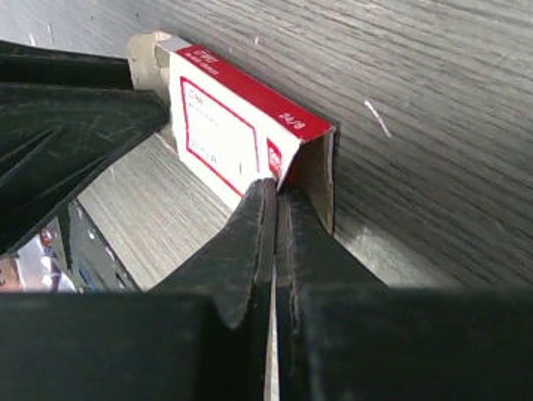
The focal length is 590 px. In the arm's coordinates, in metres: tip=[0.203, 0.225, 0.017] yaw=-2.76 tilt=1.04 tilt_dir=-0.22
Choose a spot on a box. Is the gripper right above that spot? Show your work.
Box: at (241, 133)
Going straight down, the gripper lands at: (307, 184)
Error right in the image ≈ -0.013 m
Error up in the image ≈ 0.013 m
Image right, in the arm's axes = (cos(yaw), sin(yaw)) = (cos(-2.76), sin(-2.76)) = (-0.928, -0.372)
Image up, in the arm's axes = (-sin(yaw), cos(yaw)) = (0.372, -0.928)
Move = error right · image right + error up · image up = -0.013 · (-0.928, -0.372) + 0.013 · (0.372, -0.928) = (0.017, -0.007) m
Goal = tip + move = (0.203, 0.225) + (0.017, -0.007) = (0.220, 0.218) m
Length of the move = √(0.017² + (-0.007)²) = 0.018 m
Lined up (within 0.02 m)? 0.018 < 0.02, so yes
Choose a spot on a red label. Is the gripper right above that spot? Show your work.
Red label: at (265, 99)
Going straight down, the gripper lands at: (307, 184)
Error right in the image ≈ -0.009 m
Error up in the image ≈ 0.022 m
Image right, in the arm's axes = (cos(yaw), sin(yaw)) = (cos(-2.76), sin(-2.76)) = (-0.928, -0.372)
Image up, in the arm's axes = (-sin(yaw), cos(yaw)) = (0.372, -0.928)
Move = error right · image right + error up · image up = -0.009 · (-0.928, -0.372) + 0.022 · (0.372, -0.928) = (0.017, -0.017) m
Goal = tip + move = (0.203, 0.225) + (0.017, -0.017) = (0.220, 0.208) m
Length of the move = √(0.017² + (-0.017)²) = 0.024 m
Lined up (within 0.02 m)? 0.024 ≥ 0.02, so no
